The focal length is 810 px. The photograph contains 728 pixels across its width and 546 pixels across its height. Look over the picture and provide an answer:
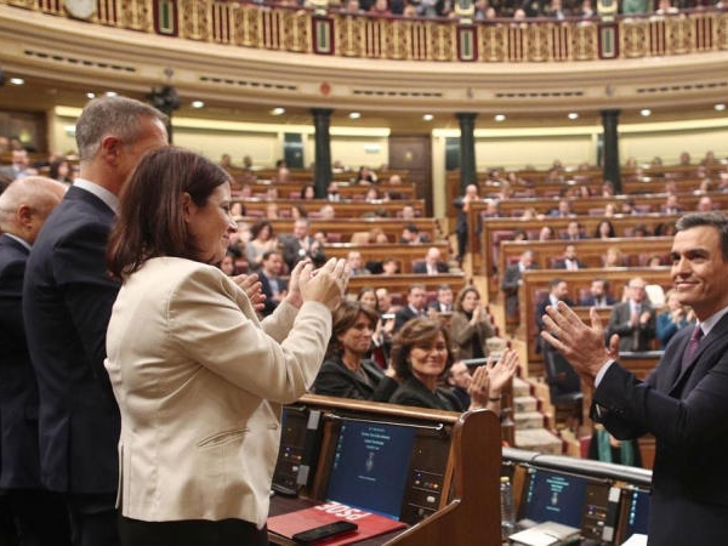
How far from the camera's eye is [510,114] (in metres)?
12.9

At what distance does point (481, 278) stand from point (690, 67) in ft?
16.8

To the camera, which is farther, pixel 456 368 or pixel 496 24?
pixel 496 24

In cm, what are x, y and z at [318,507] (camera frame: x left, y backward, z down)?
(10, -177, 51)

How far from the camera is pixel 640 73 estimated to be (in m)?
12.1

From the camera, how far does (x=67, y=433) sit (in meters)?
1.41

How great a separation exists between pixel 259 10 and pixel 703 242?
34.1 feet

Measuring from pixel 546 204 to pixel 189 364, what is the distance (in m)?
9.49

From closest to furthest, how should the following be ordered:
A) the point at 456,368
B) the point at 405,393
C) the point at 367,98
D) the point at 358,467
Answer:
the point at 358,467, the point at 405,393, the point at 456,368, the point at 367,98

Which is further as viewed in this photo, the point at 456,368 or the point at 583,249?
the point at 583,249

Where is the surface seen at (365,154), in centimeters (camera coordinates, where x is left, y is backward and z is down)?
(-4, -1478, -215)

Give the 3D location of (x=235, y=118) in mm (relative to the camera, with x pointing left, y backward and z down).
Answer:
(2124, -13601, -2572)

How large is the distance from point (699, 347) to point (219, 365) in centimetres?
97

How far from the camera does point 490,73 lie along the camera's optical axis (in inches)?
481

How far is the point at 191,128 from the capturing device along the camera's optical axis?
13628 millimetres

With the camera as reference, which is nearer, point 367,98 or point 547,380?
point 547,380

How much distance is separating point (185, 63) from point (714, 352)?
10137 millimetres

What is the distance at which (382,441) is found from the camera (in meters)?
1.80

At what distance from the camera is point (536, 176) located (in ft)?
44.2

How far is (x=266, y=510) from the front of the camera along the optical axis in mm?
1210

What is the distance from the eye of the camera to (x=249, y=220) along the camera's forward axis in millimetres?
8533

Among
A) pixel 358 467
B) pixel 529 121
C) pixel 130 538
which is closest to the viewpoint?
pixel 130 538

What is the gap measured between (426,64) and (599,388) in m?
11.1
